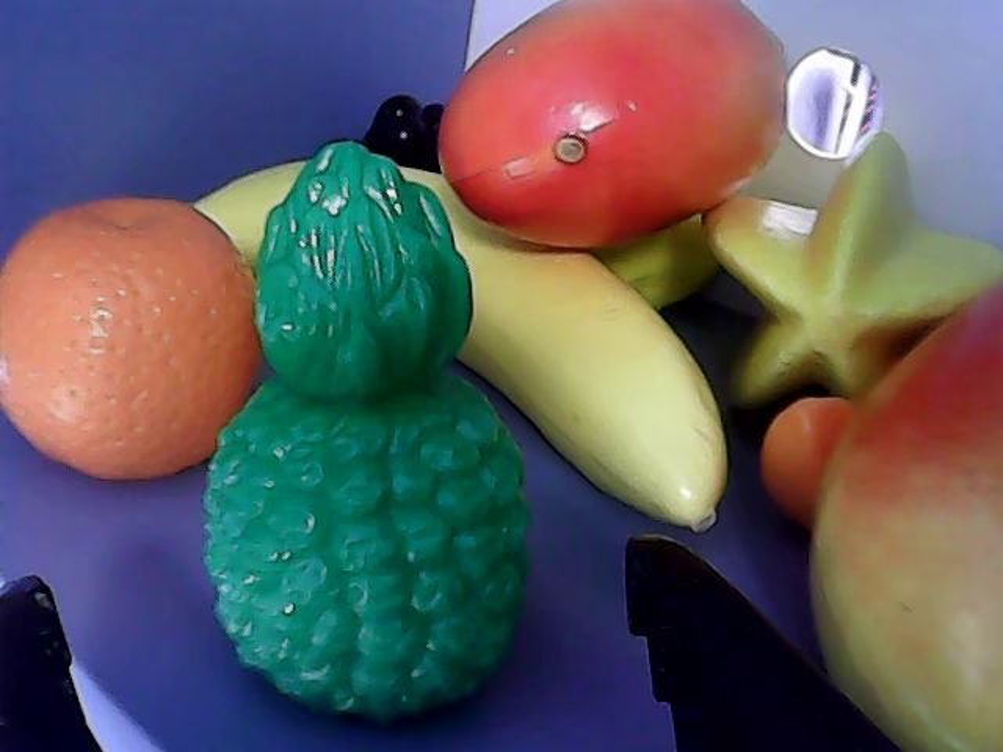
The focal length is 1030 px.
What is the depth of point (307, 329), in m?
0.116
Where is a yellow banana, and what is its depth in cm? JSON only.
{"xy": [580, 376], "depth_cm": 20.4}
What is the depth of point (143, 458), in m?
0.174
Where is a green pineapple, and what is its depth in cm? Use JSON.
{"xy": [369, 517], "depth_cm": 11.9}
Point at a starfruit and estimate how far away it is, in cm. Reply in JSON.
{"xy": [847, 274], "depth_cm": 20.2}
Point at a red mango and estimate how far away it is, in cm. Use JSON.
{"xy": [619, 118], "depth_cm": 20.9}
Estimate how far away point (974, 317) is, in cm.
16.7
